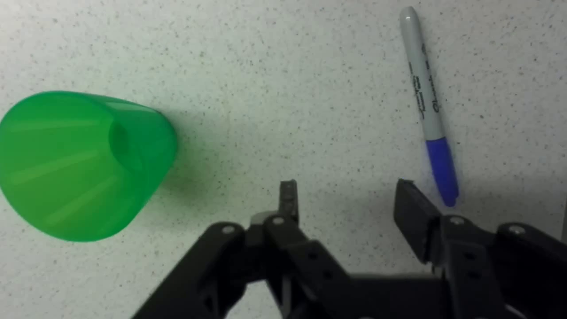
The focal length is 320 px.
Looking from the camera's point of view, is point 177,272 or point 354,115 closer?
point 177,272

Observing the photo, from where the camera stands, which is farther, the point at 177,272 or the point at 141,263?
the point at 141,263

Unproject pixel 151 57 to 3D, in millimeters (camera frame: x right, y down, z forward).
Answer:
(-91, -70, 223)

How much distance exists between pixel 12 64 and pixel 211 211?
173 mm

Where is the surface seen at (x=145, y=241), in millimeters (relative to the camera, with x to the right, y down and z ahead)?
(-110, 64, 257)

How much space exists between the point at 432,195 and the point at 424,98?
2.77 inches

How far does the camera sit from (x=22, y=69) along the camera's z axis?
0.229 metres

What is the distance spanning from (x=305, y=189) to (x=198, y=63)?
11.6 cm

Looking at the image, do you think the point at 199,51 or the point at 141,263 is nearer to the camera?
the point at 199,51

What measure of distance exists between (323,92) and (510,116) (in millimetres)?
126

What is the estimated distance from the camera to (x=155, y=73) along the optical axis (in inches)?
8.85

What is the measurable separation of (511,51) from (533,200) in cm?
10.6

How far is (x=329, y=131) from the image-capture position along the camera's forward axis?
0.228m

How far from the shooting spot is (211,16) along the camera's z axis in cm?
21.4

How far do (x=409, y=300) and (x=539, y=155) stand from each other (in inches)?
7.91

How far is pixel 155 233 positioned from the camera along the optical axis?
0.835 feet

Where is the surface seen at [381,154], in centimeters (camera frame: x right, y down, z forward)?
(6.8, -0.4, 23.0)

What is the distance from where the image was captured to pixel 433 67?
0.214m

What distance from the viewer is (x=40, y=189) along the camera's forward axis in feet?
0.552

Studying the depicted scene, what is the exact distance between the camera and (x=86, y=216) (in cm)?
17.2

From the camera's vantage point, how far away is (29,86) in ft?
0.761

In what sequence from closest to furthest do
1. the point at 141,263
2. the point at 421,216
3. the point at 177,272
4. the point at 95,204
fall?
the point at 177,272
the point at 421,216
the point at 95,204
the point at 141,263

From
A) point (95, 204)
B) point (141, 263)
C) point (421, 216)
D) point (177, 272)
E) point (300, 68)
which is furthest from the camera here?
point (141, 263)
